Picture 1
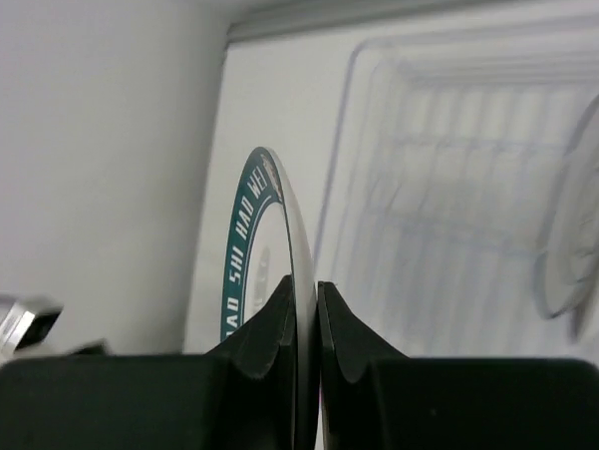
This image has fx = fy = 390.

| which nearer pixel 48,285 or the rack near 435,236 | the rack near 435,236 |
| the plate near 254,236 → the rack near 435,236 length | 12.1 inches |
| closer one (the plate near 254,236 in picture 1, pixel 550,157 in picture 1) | the plate near 254,236 in picture 1 |
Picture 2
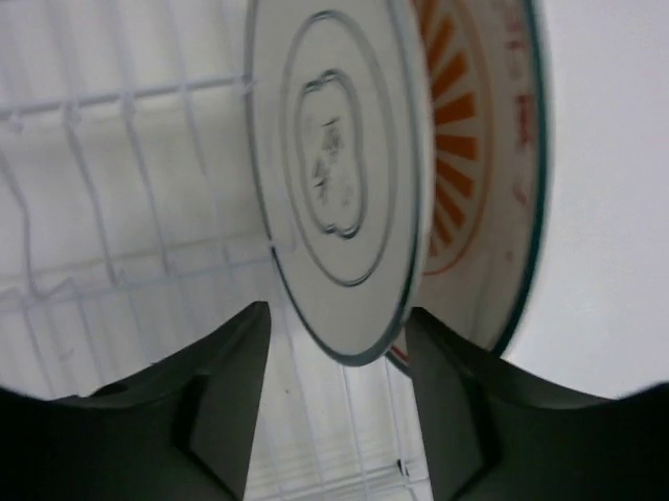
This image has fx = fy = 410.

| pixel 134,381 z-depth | 3.1 inches |
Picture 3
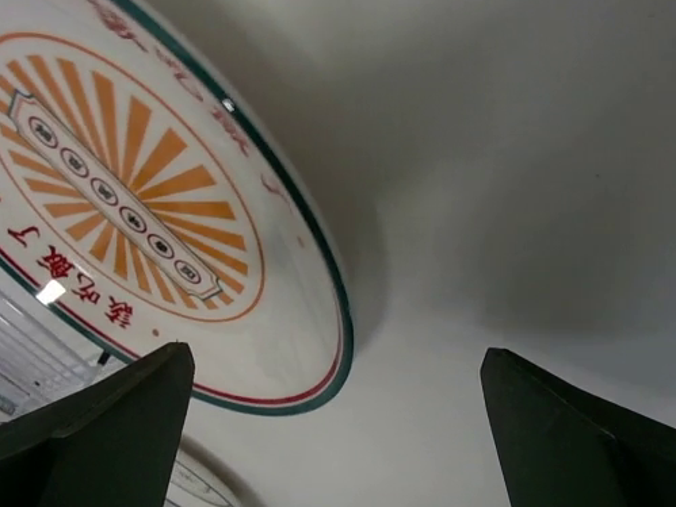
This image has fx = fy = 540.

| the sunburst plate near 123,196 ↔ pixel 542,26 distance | 6.1 inches |
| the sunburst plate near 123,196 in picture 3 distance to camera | 7.8 inches |
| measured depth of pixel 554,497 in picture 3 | 3.9 inches |
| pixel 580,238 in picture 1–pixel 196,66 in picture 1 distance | 30.9 inches |
